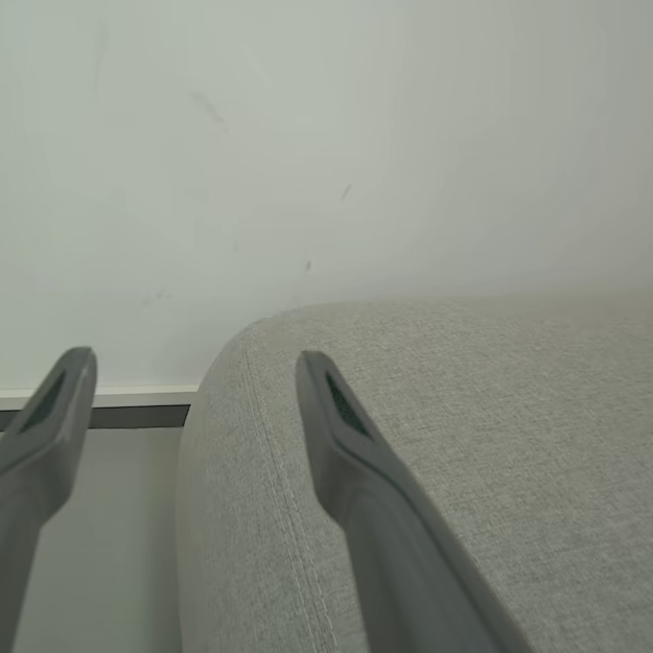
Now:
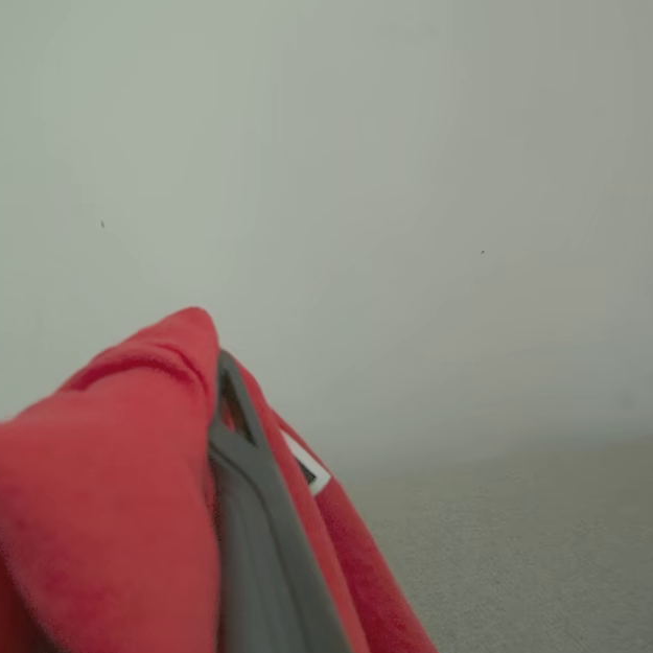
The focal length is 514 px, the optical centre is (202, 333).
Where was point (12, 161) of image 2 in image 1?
out of view
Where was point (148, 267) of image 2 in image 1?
out of view
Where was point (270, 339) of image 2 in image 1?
[400, 105]
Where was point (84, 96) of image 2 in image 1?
out of view
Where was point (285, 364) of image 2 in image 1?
[412, 144]
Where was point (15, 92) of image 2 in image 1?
out of view
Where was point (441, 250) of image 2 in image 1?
out of view
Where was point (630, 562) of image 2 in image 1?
out of view
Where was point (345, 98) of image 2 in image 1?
out of view
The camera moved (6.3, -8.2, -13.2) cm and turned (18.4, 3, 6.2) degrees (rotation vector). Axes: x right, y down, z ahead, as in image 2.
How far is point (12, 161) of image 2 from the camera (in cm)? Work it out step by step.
Match in image 1: out of view, so can't triangulate
Depth ~ 59.8 cm
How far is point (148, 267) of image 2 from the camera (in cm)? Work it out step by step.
Match in image 1: out of view, so can't triangulate
Depth ~ 65.6 cm
